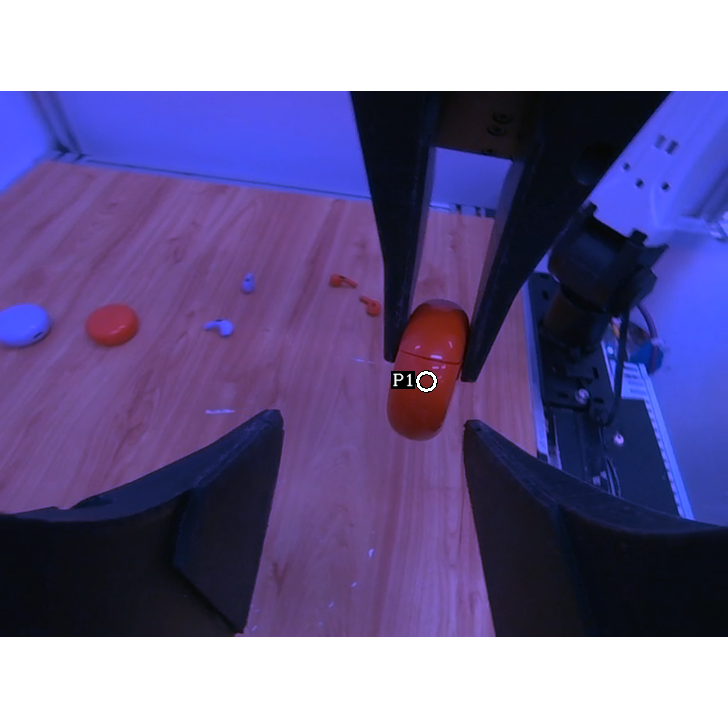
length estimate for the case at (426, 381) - 4.6 cm
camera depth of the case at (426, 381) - 13.2 cm
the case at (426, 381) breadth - 2.0 cm
